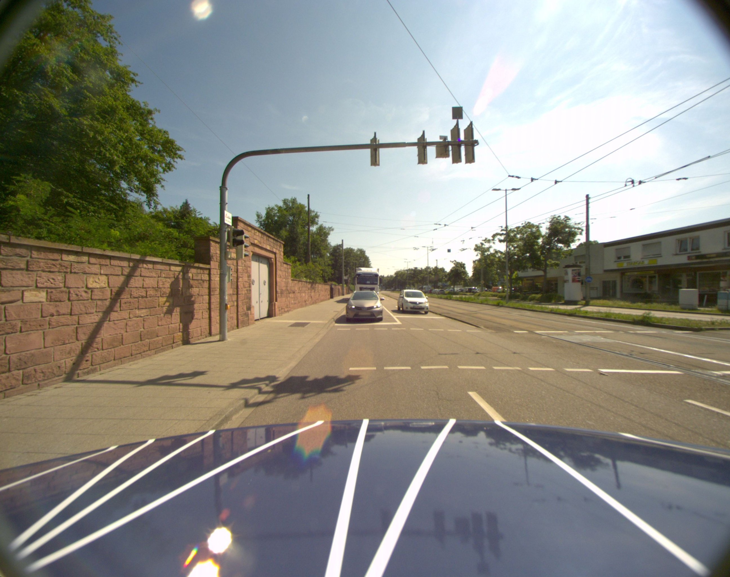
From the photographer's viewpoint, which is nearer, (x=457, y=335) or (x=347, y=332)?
(x=457, y=335)

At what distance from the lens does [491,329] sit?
1045 centimetres

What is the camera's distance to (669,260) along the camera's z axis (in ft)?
79.8

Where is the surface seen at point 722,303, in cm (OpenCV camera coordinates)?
(2277, 80, 1638)

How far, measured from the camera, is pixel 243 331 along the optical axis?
30.5 feet

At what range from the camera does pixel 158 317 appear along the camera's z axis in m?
5.74

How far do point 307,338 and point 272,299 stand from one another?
197 inches

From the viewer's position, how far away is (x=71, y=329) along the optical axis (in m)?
4.05

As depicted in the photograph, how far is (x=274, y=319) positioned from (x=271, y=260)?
286cm

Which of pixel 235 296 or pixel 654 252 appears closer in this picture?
pixel 235 296

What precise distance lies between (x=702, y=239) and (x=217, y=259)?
119ft

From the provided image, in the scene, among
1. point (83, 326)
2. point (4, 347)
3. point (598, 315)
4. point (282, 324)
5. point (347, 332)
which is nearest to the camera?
point (4, 347)

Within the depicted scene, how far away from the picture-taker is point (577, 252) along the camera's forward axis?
3494 cm

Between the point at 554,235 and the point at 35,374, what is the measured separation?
1557 inches

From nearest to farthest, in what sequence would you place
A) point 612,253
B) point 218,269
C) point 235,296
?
1. point 218,269
2. point 235,296
3. point 612,253

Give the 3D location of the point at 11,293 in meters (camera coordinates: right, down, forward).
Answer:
(-4.67, 0.02, 3.38)

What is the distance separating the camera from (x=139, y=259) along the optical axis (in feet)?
19.0

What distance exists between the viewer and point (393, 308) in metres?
22.1

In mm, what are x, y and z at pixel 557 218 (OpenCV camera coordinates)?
(23425, -8925, 31449)

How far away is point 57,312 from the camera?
3875 mm

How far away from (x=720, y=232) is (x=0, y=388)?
38.2 m

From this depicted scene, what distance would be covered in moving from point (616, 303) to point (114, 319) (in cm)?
3353

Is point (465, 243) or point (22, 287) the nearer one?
point (22, 287)
